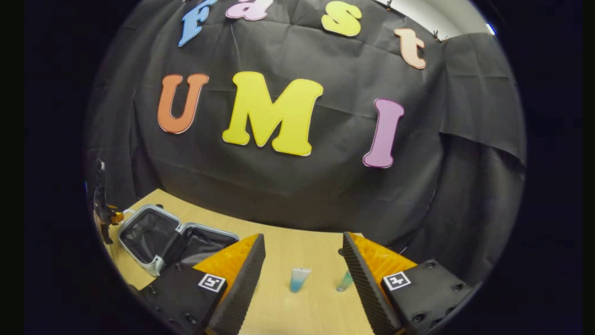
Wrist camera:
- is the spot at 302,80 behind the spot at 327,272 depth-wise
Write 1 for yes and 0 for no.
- 1
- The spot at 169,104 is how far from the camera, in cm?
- Maybe 71.2 centimetres.
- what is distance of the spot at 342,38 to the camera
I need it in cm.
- 62.3 centimetres or so.
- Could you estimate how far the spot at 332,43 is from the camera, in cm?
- Its depth is about 62.7 centimetres.
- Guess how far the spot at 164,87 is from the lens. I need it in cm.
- Approximately 68.5 centimetres.
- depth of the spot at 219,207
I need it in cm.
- Depth: 82.7 centimetres.
